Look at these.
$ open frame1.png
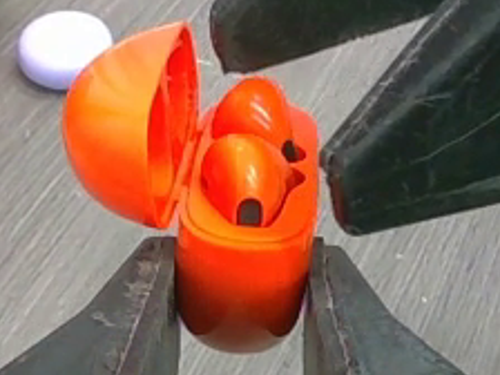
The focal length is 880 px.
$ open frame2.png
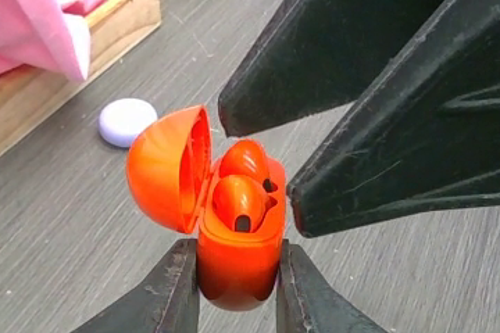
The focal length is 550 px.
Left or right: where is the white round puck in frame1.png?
left
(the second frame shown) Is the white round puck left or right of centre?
left
